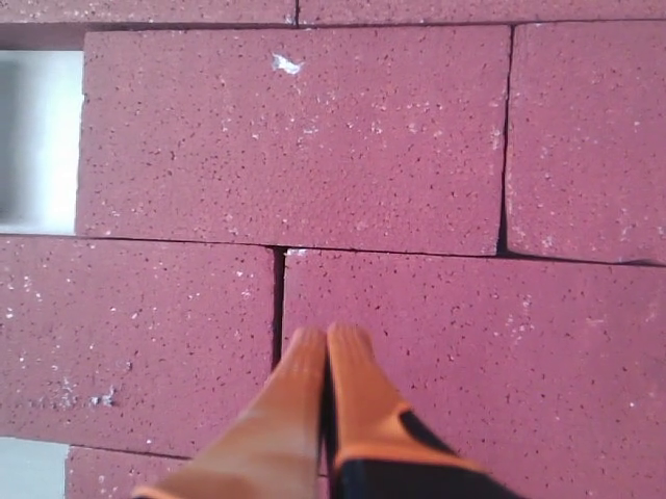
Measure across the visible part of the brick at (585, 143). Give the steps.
Actual size ≈ 11.5 cm
Opposite edges: (585, 24), (585, 259)
Size in the image = 259 - 24 = 235 px
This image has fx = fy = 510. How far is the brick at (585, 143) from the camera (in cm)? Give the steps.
Depth = focal length · actual size / size in the image = 510 · 11.5 / 235 = 25.0 cm
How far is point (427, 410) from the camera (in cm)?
26.8
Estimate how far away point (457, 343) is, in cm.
26.5
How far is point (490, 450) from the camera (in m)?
0.26
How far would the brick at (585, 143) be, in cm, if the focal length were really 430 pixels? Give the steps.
Depth = focal length · actual size / size in the image = 430 · 11.5 / 235 = 21.0 cm
